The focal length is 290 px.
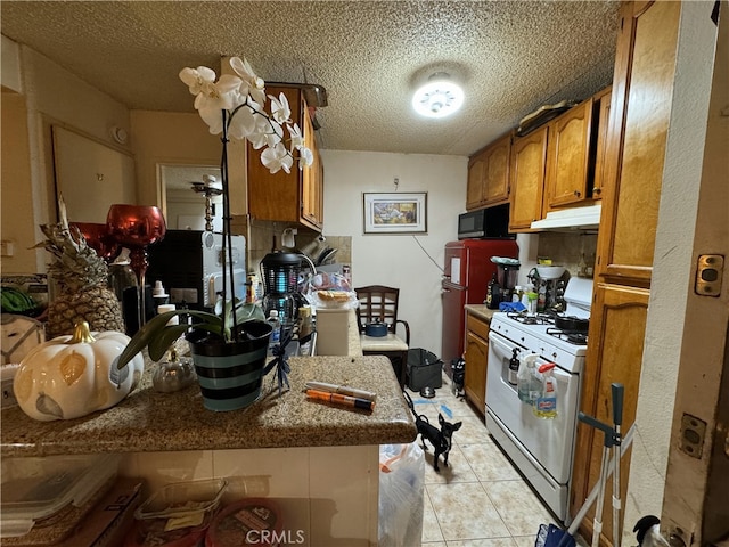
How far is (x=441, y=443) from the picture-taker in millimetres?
1701

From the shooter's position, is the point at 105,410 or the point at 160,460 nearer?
the point at 105,410

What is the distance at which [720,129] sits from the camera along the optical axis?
1.28 ft

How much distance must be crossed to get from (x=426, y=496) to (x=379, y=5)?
2.35m

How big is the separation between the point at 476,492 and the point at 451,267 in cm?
184

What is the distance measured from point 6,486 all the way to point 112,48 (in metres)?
1.98

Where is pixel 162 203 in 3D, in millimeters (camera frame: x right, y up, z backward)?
(-1619, 561, -2283)

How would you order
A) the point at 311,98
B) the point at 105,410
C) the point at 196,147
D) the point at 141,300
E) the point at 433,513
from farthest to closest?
the point at 196,147 → the point at 311,98 → the point at 433,513 → the point at 141,300 → the point at 105,410

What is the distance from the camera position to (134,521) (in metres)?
0.50

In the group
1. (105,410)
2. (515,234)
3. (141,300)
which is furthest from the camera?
(515,234)

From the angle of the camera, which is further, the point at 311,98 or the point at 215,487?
the point at 311,98

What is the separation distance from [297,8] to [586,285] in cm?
223

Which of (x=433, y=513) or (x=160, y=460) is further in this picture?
(x=433, y=513)

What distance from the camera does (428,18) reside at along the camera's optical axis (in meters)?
1.25

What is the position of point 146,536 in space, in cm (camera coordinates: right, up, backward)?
(-37, -44, -48)

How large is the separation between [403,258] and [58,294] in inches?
107

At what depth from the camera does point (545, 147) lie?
196 centimetres

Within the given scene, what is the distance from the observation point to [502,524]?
4.55 ft

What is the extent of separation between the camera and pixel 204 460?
54 centimetres

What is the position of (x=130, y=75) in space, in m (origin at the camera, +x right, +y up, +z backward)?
(-1.43, 1.21, -1.74)

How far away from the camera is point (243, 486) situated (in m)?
0.54

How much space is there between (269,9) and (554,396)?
2153mm

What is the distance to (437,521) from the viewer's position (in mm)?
1398
